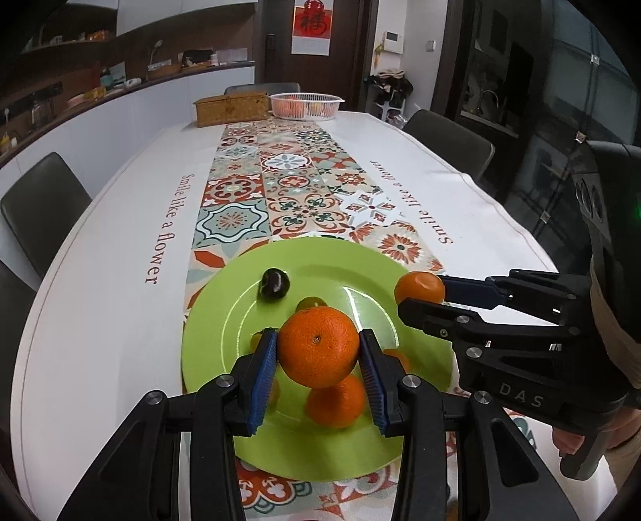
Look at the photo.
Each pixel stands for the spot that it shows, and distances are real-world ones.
[request] Measure how far the point at [279, 69] and the point at [241, 239] are from each other. A rough figure will do.
[reply] approx. 214 centimeters
[request] Straight-line distance, the point at [406, 414] to the point at [194, 181]? A rough figure will do.
[reply] approx. 46 centimeters
[request] What's the z-distance of the point at [406, 414] from the camera? A rough figure will do.
[reply] approx. 7 centimeters
[request] Report the depth value at the point at [252, 322]. A rough figure will do.
[reply] approx. 20 centimeters
[request] Distance from the point at [485, 236] to the point at [448, 404]? A rough figure will do.
[reply] approx. 37 centimeters
[request] Find the depth of the point at [279, 69]. A rough figure will do.
[reply] approx. 156 centimeters
